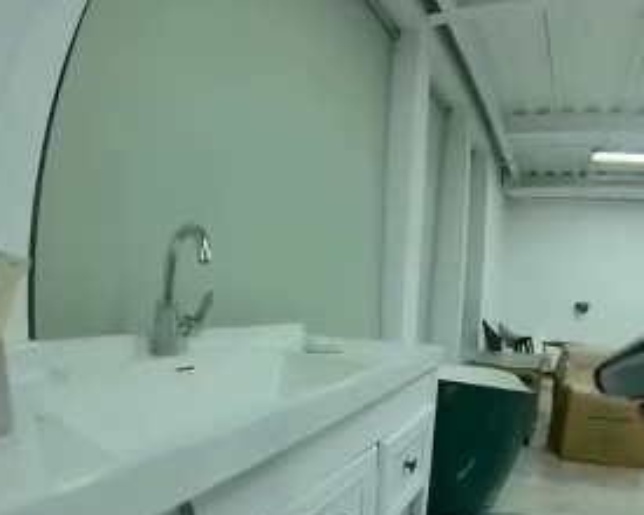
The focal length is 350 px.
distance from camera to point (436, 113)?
Maybe 2773 millimeters.
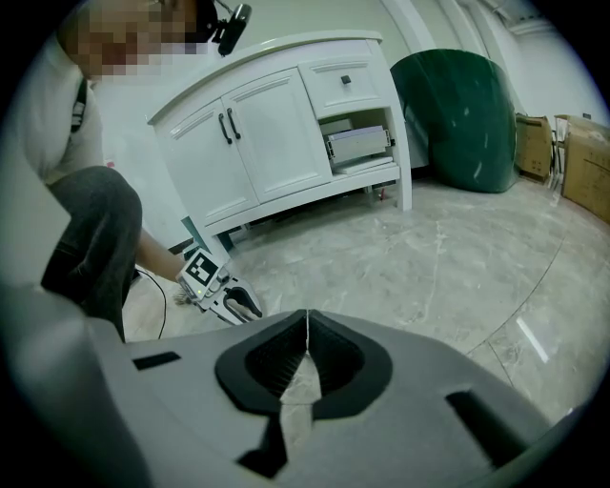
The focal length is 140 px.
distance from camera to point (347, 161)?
Maybe 569 millimeters.
